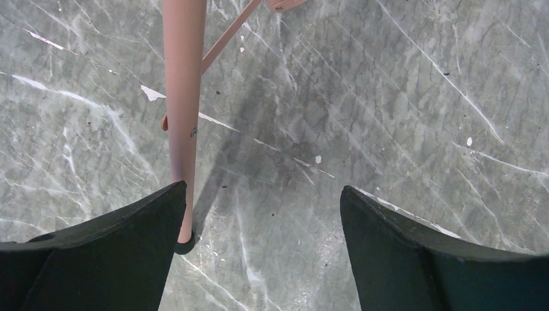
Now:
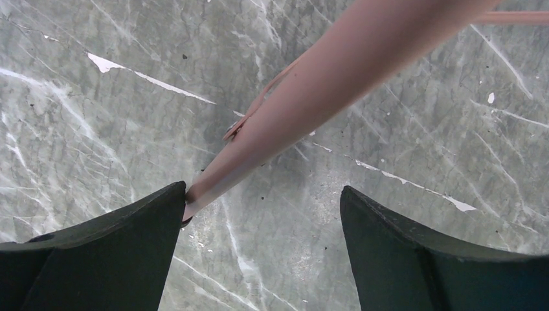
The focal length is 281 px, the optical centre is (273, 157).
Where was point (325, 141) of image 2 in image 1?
[329, 169]
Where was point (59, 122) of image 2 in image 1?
[108, 138]
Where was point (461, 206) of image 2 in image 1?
[447, 234]
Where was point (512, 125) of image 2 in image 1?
[488, 165]
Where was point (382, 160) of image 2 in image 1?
[377, 188]
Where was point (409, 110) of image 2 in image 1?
[401, 147]
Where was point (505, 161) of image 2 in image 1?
[484, 196]
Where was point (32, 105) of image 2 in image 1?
[89, 123]
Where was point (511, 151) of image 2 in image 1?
[488, 187]
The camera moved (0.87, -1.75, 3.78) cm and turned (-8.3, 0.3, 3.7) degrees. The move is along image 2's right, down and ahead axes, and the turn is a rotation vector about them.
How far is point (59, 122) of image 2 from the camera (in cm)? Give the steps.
In image 1: (108, 138)
Lens distortion: small
Corrected for the turn = (108, 138) rotated by (8.3, -0.3, -3.7) degrees = (101, 107)
Disparity in x = 101 − 59 = 42 px
Pixels from centre = 101 − 273 = -172 px
Depth = (focal length × move right − pixels from centre × move ahead) / disparity = (281 × 0.87 − (-172) × 3.78) / 42 = (244.47 − (-650.16)) / 42 = 894.63 / 42 = 21.3 cm
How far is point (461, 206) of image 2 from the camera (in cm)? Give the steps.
In image 1: (447, 234)
Lens distortion: small
Corrected for the turn = (447, 234) rotated by (8.3, -0.3, -3.7) degrees = (444, 181)
Disparity in y = 181 − 206 = -25 px
Pixels from centre = 181 − 157 = 24 px
Depth = (focal length × move down − pixels from centre × move ahead) / disparity = (281 × (-1.75) − 24 × 3.78) / (-25) = (-491.75 − 90.72) / (-25) = -582.47 / (-25) = 23.3 cm
